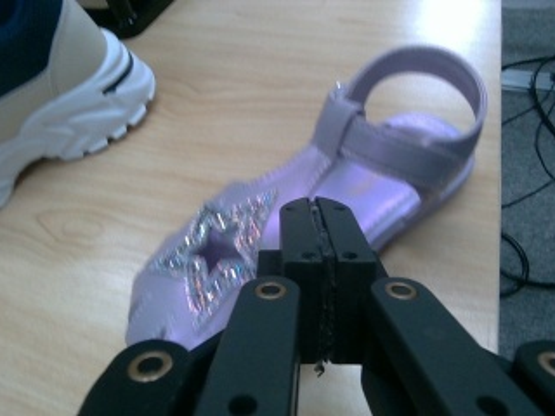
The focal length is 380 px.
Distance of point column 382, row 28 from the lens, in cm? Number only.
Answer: 28.3
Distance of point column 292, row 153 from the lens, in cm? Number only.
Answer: 21.6
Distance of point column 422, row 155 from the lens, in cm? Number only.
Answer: 12.0
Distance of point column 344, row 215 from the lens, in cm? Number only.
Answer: 9.3
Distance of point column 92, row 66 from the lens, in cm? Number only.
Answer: 21.8
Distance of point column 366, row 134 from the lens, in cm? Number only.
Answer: 11.5
